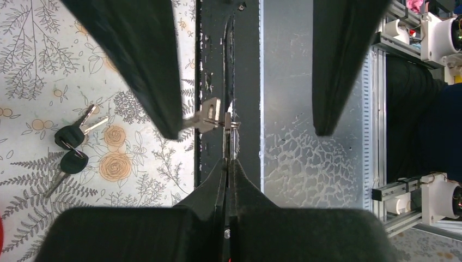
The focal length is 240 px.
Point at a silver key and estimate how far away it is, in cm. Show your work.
Pixel: (85, 128)
Opposite edges: (82, 130), (108, 117)
Span in the image = sqrt((108 - 82)^2 + (130 - 117)^2) = 29 px
Actual span ≈ 3.6 cm
Distance from the camera = focal length * actual span / span in the image = 240 * 3.6 / 29 = 29.8 cm
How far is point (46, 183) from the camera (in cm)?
27.5
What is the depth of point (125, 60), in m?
0.065
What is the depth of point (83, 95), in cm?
29.5
